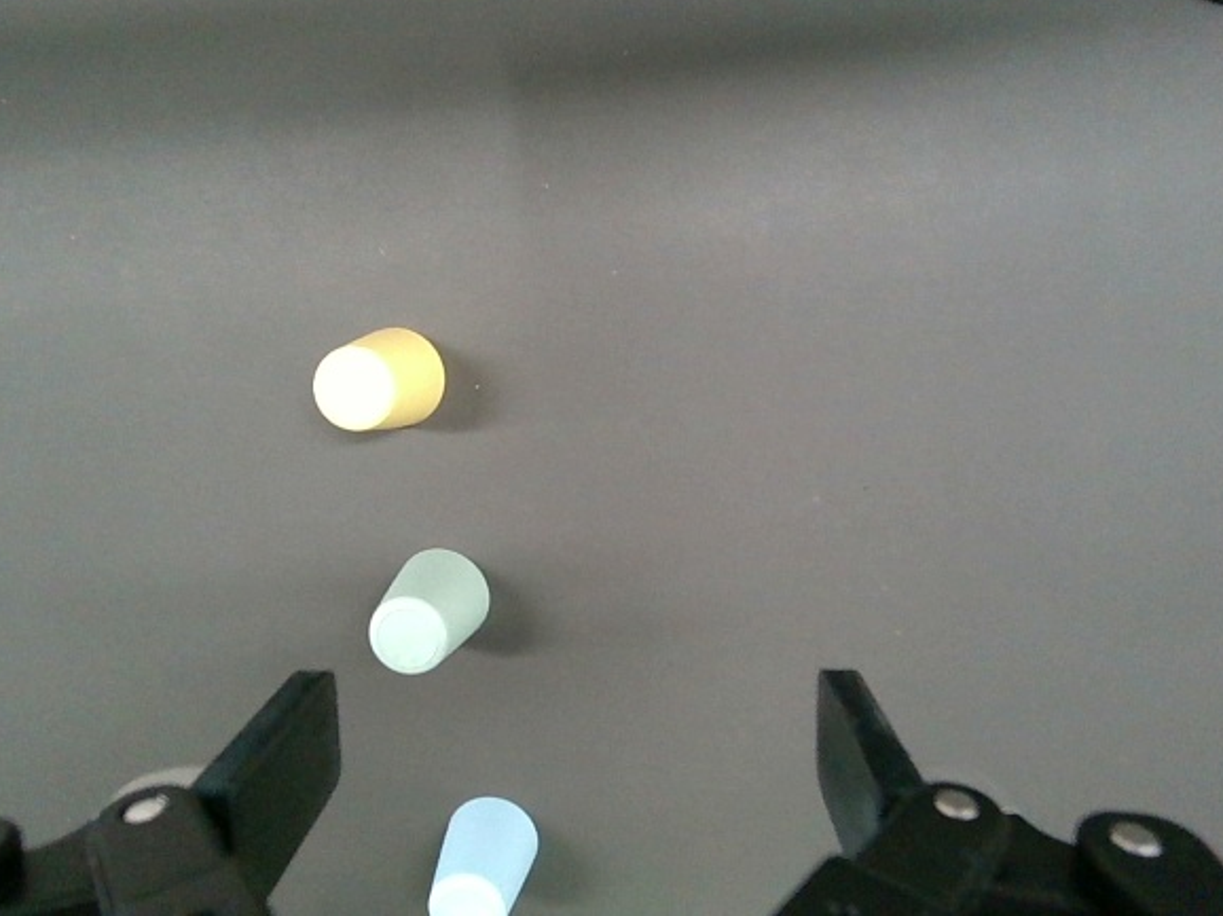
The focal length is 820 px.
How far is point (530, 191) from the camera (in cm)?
60.1
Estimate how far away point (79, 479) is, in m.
0.658
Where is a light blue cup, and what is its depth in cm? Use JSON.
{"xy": [489, 847], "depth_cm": 62.4}
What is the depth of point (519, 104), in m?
0.593
